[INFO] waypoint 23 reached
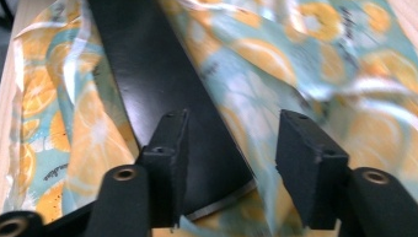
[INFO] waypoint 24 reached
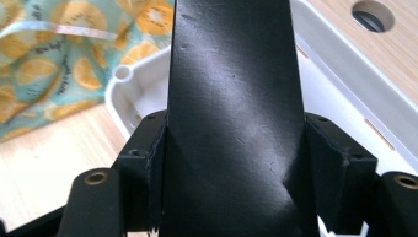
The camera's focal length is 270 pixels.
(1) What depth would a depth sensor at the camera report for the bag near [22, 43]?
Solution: 211 millimeters
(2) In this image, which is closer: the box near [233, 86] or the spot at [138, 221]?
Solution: the spot at [138, 221]
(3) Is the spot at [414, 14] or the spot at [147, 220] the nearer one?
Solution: the spot at [147, 220]
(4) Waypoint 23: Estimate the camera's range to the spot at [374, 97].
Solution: 181 millimeters
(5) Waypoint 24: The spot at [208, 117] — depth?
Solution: 92 millimeters
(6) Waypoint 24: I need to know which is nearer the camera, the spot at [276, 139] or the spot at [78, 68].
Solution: the spot at [276, 139]
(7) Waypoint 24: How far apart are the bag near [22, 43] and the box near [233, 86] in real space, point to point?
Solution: 202 millimeters
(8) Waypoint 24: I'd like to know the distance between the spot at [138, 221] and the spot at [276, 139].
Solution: 50 millimeters
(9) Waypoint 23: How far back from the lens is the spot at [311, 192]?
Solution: 76 millimeters
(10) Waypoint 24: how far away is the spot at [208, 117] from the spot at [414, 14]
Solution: 343 millimeters
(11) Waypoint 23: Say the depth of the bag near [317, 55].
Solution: 202 millimeters
